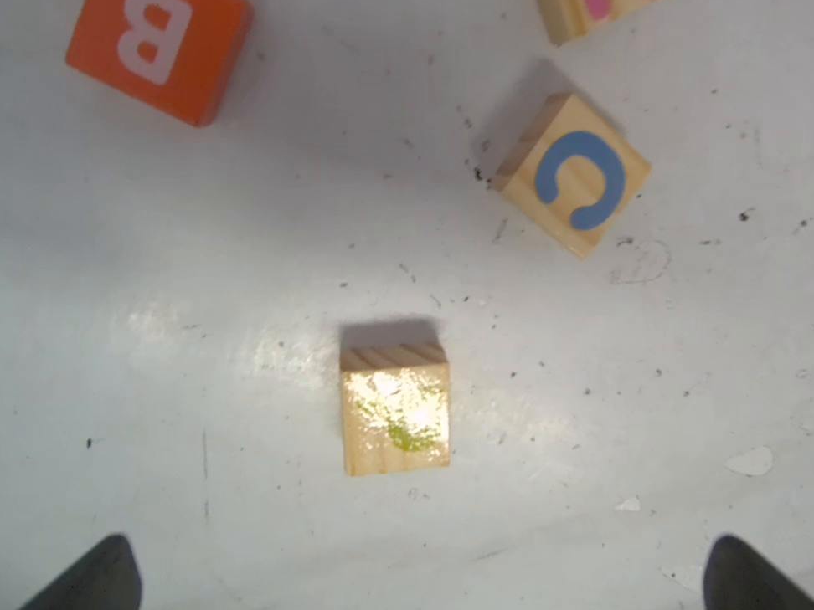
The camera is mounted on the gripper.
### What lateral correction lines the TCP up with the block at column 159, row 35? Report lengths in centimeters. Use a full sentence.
Lining my fingers up with the block at column 159, row 35 takes a sideways move of 5.8 cm left.

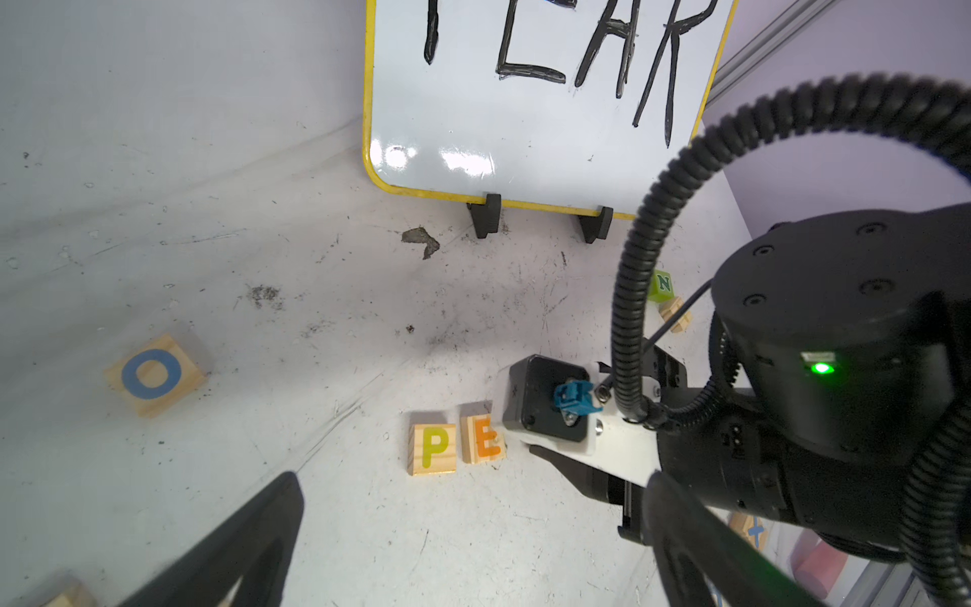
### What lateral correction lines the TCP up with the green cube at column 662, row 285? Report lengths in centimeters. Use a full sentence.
Lining my fingers up with the green cube at column 662, row 285 takes a sideways move of 21.1 cm right.

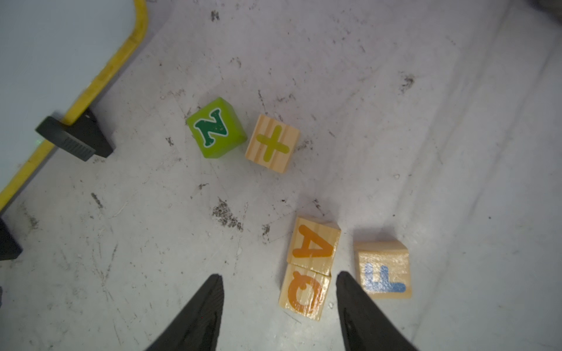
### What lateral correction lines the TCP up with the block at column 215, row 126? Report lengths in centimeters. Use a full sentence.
Lining my fingers up with the block at column 215, row 126 takes a sideways move of 4.3 cm left.

